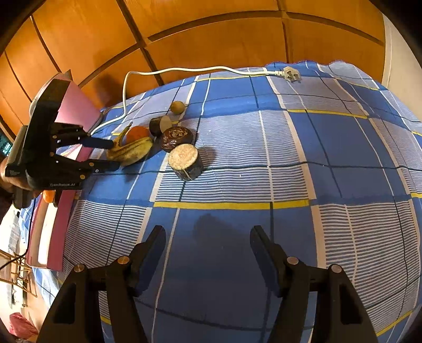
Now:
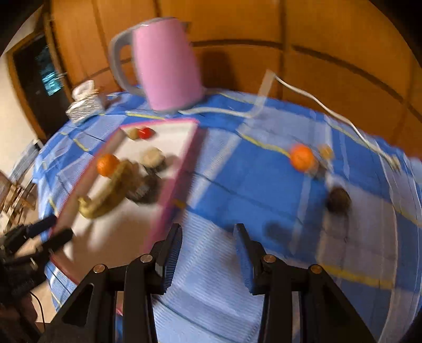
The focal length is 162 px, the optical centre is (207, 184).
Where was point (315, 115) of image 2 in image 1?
[185, 81]
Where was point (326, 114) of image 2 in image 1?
[197, 74]
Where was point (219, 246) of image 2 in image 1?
[87, 212]
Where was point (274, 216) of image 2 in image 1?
[118, 178]
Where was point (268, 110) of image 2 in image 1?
[141, 102]
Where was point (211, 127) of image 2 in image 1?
hidden
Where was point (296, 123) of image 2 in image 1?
[161, 98]
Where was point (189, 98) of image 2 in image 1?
[88, 124]
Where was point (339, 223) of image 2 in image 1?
hidden
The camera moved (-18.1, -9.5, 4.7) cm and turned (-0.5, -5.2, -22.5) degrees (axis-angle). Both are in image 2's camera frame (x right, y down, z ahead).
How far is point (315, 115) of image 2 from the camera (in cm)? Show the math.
Match in image 1: (185, 81)
Lens distortion: too large to triangulate
Depth by eye ≈ 30.1 cm
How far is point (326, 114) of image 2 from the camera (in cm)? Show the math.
Match in image 1: (197, 74)
Lens distortion: too large to triangulate
Depth by eye ≈ 30.4 cm
